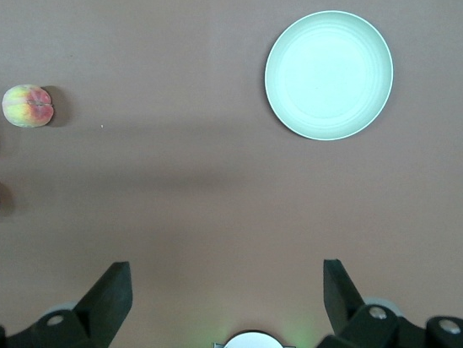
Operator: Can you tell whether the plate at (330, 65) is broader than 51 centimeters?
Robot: Nope.
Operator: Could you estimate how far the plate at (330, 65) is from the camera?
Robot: The depth is 58.7 centimeters.
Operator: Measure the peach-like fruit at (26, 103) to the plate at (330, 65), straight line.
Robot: That's roughly 53.7 centimeters.
